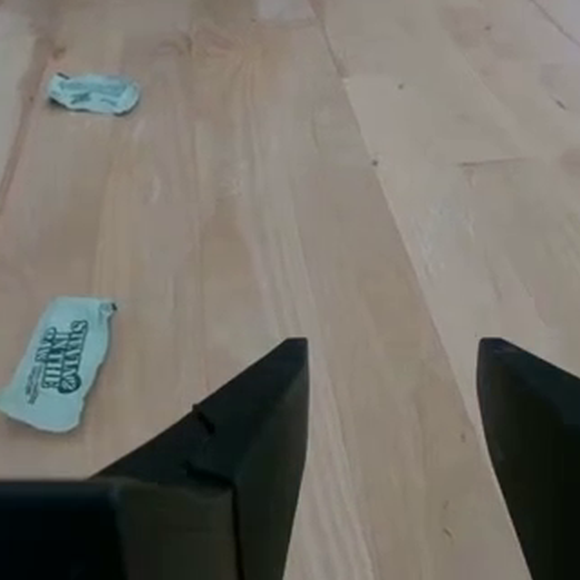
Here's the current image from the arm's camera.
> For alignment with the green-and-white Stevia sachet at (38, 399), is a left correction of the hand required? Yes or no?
Yes
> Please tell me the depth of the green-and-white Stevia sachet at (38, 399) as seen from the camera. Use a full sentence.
The camera is 8.2 inches from the green-and-white Stevia sachet at (38, 399).
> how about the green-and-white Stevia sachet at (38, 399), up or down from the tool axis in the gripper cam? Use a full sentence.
Go down to aim at the green-and-white Stevia sachet at (38, 399).
